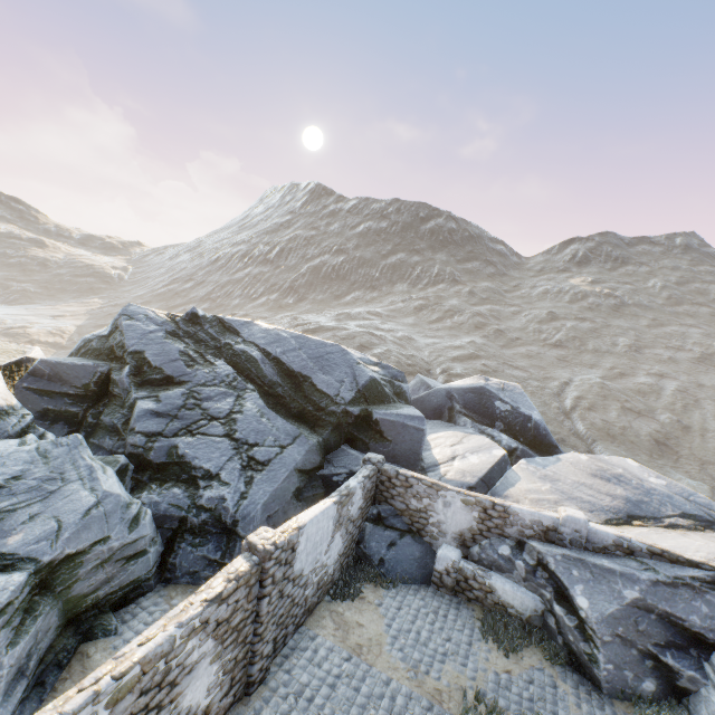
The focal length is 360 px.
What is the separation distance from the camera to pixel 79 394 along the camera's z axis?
14305 mm

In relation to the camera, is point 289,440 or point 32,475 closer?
point 32,475

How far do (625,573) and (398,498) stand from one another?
6463mm

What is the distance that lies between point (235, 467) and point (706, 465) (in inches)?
1508

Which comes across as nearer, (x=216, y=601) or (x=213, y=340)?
(x=216, y=601)

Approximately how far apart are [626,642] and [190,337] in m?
17.9

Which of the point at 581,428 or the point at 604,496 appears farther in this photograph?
the point at 581,428

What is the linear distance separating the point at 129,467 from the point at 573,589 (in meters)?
13.5

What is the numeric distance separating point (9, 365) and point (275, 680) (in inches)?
593

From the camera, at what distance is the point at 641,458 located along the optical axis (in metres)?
29.6

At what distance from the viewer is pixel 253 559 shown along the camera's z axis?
7.09 metres

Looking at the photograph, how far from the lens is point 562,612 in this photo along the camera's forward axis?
9.62m

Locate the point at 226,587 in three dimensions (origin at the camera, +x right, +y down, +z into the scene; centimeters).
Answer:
(-234, 408, 636)

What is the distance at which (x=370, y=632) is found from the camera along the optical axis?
30.7 ft

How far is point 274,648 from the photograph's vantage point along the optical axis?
8.19m

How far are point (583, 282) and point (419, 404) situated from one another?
247 feet

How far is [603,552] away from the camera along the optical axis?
10.4 m

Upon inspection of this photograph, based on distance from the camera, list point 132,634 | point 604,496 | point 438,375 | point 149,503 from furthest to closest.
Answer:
point 438,375 > point 604,496 > point 149,503 > point 132,634

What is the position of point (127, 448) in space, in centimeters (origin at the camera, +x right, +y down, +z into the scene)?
(-744, 295, 1159)

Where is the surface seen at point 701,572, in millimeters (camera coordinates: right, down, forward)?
(9106, 5701, 9477)

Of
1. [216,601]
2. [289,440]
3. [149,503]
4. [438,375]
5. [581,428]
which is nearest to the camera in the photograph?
[216,601]

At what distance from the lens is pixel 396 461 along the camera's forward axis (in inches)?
593

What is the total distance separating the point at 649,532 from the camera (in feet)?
39.8
